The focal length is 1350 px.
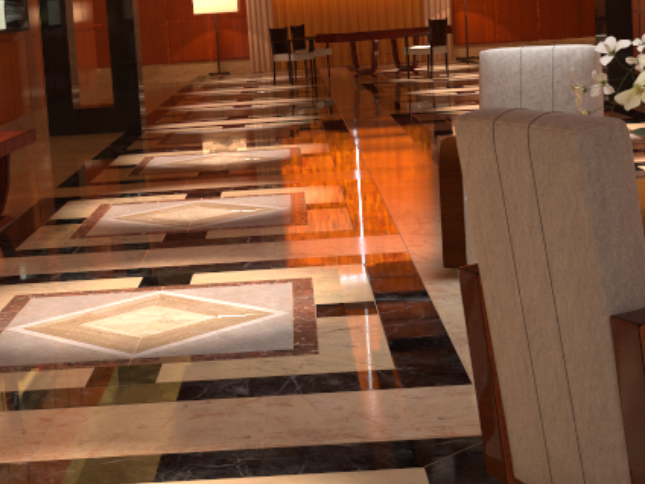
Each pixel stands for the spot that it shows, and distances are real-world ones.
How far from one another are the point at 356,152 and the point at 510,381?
306 inches

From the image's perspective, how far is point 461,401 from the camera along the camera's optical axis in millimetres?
4158

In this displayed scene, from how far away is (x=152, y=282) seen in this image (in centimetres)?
620

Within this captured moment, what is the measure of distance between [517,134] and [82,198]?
6.62 metres

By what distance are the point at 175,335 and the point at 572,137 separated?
2.76 meters

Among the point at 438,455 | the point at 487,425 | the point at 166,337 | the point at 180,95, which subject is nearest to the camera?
the point at 487,425

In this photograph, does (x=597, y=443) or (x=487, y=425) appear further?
(x=487, y=425)

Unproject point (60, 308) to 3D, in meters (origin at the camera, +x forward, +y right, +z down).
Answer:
(5.76, -1.12, 0.28)

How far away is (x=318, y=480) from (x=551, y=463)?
681 mm

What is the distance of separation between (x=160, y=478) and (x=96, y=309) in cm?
217

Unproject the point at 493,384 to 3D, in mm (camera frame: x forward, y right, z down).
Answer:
(3279, 408, 338)

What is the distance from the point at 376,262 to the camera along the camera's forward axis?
251 inches

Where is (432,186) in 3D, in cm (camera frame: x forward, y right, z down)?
(876, 71, -36)

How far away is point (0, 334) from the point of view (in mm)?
5360

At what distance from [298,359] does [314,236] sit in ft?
8.11

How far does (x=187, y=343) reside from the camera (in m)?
5.04

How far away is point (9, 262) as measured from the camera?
6.91 m

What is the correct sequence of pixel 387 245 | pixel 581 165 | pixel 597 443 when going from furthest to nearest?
pixel 387 245 > pixel 597 443 > pixel 581 165

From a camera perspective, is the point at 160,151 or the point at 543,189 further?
the point at 160,151

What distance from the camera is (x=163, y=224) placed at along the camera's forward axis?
25.8 ft

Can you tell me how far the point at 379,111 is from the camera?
48.4 feet

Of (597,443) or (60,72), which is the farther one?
(60,72)

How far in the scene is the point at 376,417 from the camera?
4038 mm
